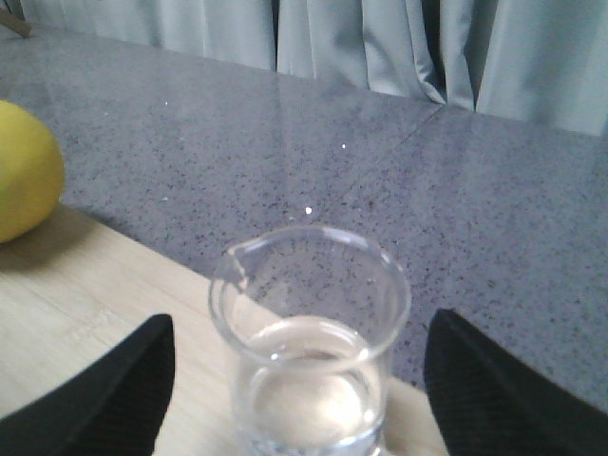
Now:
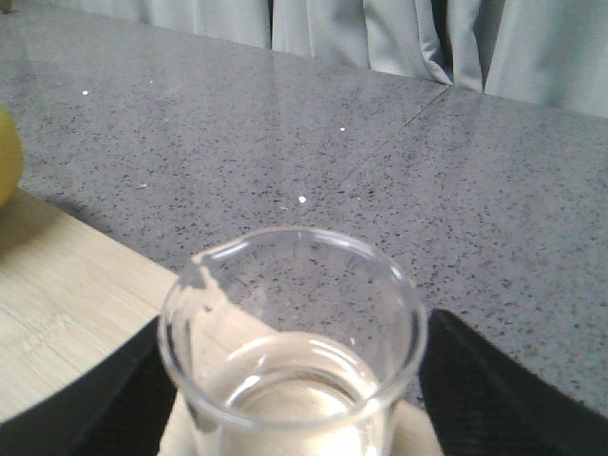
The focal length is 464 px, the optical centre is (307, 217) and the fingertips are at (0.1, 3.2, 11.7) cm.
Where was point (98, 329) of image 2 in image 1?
[136, 321]
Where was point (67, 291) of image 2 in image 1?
[107, 290]
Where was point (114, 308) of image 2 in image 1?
[148, 303]
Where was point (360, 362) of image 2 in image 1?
[359, 339]
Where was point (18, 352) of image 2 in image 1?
[70, 342]
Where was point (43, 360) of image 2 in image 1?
[92, 348]
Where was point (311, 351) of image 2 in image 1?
[320, 330]
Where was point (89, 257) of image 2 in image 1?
[124, 261]
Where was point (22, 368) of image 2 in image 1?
[75, 354]
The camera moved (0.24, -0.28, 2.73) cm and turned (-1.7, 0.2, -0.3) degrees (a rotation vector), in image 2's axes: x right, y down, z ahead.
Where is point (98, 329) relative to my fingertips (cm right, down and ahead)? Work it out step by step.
Match in image 1: (136, 321)
Lens distortion: small
Without the rotation = (136, 321) rotated by (1.7, -0.2, 0.3) degrees = (135, 306)
Shift in x = 135 - 98 = 37 px
Pixels from centre = 135 - 307 = -172 px
Depth = (focal length × move right - pixels from centre × move ahead) / shift = (464 × 0.24 - (-172) × 2.73) / 37 = (111.36 - (-469.56)) / 37 = 580.92 / 37 = 15.7 cm
Right of the camera = (x - centre x) × depth / focal length = (98 - 307) × 15.7 / 464 = -7.1 cm
Down from the camera = (y - centre y) × depth / focal length = (329 - 217) × 15.7 / 464 = 3.8 cm
Offset = (right, down, depth) - fingertips = (-7.1, 3.8, 15.7) - (0.1, 3.2, 11.7) = (-7.2, 0.6, 4.0) cm
Between the fingers? no
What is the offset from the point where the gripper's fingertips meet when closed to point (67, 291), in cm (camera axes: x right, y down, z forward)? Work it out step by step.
Match in image 1: (107, 290)
Lens distortion: small
Without the rotation = (107, 290) rotated by (1.7, -0.2, 0.3) degrees = (106, 275)
Shift in x = 106 - 67 = 39 px
Pixels from centre = 106 - 307 = -201 px
Depth = (focal length × move right - pixels from centre × move ahead) / shift = (464 × 0.24 - (-201) × 2.73) / 39 = (111.36 - (-548.73)) / 39 = 660.09 / 39 = 16.9 cm
Right of the camera ≈ -8.6 cm
Down from the camera ≈ 2.6 cm
Offset = (right, down, depth) - fingertips = (-8.6, 2.6, 16.9) - (0.1, 3.2, 11.7) = (-8.7, -0.6, 5.2) cm
Between the fingers? no
